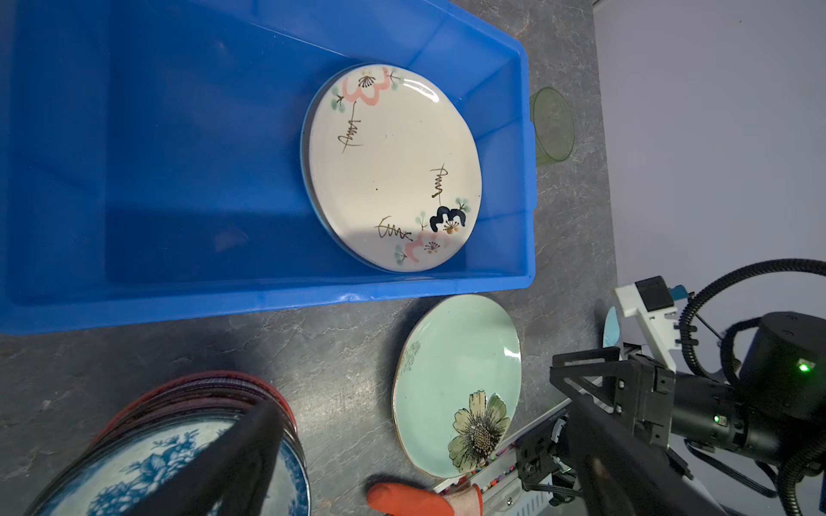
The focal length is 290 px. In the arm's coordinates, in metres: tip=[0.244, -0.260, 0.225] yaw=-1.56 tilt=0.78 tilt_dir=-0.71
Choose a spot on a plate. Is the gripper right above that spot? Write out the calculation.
Plate: at (457, 385)
Spot straight below the gripper: (291, 331)
Gap right in the picture: about 0.192 m
Gap up in the picture: about -0.077 m
Picture right, in the arm's axes = (cos(yaw), sin(yaw)) = (cos(-1.56), sin(-1.56)) = (0.011, -1.000)
Picture up, in the arm's axes = (-sin(yaw), cos(yaw)) = (1.000, 0.011)
Move = gap right * picture right + gap up * picture up = 0.192 * (0.011, -1.000) + (-0.077) * (1.000, 0.011) = (-0.075, -0.193) m
New position = tip + move = (0.244, -0.260) + (-0.075, -0.193) = (0.169, -0.453) m
Length of the move = sqrt((-0.075)^2 + (-0.193)^2) = 0.207 m
Lined up (within 0.02 m)? 0.207 >= 0.02, so no
